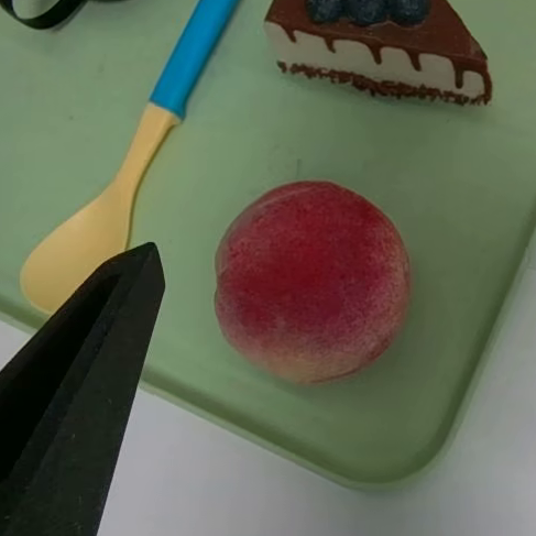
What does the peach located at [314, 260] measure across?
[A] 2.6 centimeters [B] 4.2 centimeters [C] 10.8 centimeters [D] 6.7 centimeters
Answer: D
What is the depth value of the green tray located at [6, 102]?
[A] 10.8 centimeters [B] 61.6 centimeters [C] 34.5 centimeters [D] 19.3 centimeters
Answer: C
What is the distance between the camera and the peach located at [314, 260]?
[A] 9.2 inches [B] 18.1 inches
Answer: A
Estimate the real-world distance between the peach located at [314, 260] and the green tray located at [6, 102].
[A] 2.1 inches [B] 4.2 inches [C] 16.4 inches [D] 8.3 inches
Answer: D
